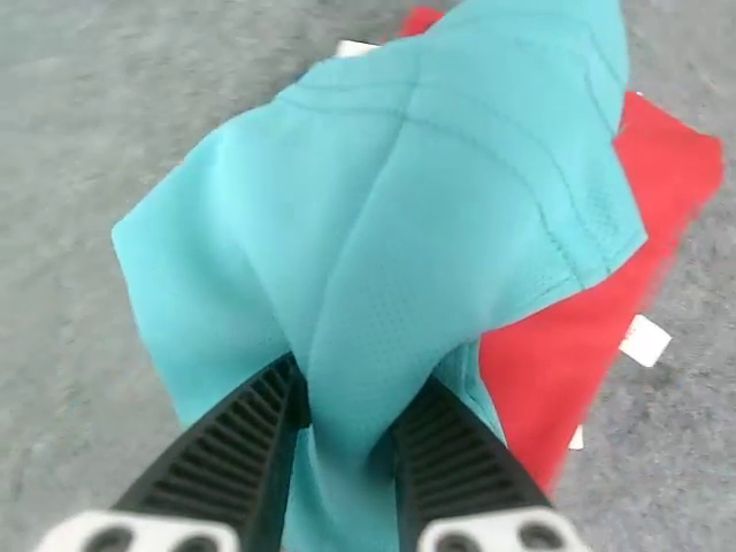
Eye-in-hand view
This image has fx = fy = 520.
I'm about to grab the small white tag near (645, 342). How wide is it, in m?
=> 0.014 m
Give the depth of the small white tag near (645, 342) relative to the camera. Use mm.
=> 191 mm
